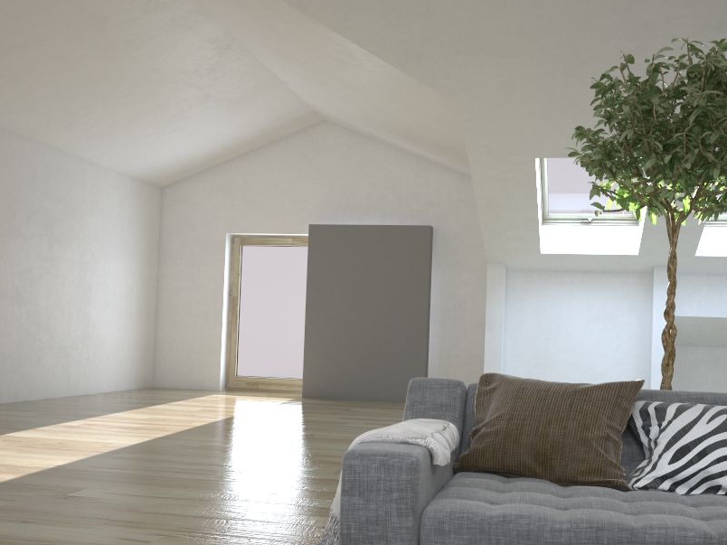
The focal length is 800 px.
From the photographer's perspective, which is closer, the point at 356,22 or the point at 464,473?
the point at 464,473

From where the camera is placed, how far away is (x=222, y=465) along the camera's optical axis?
4966 mm

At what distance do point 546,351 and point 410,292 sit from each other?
1.93 m

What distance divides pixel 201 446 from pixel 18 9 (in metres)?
3.74

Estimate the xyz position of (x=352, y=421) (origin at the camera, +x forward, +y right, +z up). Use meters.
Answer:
(7.64, -0.11, -1.43)

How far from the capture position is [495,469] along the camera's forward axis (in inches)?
96.9

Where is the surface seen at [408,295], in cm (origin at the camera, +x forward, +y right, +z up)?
(1011, 57, -29)

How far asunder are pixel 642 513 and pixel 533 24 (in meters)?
4.49

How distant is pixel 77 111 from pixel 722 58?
7.10 m

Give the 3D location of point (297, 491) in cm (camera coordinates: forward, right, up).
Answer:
(420, -35, -115)

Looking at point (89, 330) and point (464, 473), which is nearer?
point (464, 473)

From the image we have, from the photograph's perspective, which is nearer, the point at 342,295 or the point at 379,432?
the point at 379,432

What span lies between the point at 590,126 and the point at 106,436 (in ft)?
15.1

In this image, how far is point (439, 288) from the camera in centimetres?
1034

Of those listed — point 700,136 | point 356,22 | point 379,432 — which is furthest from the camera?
point 356,22

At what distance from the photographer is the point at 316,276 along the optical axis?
10.5 meters

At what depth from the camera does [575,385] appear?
8.37 ft

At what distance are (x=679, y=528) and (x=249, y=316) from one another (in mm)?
9660

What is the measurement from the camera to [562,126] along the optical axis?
6.76 m

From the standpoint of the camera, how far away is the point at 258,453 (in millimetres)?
5481

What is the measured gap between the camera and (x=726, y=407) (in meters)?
2.41

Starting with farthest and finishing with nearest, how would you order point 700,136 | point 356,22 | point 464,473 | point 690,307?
point 690,307
point 356,22
point 700,136
point 464,473

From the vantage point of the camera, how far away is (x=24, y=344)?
28.6ft
